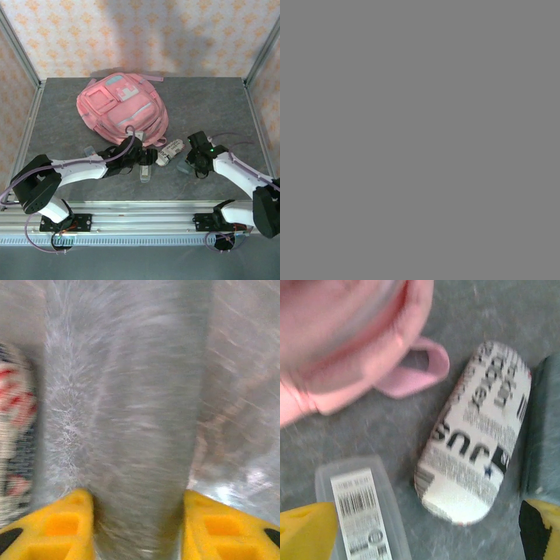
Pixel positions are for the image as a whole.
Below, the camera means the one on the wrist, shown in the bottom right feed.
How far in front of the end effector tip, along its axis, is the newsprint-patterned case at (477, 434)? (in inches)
3.4 in
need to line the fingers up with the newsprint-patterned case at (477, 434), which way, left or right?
Right
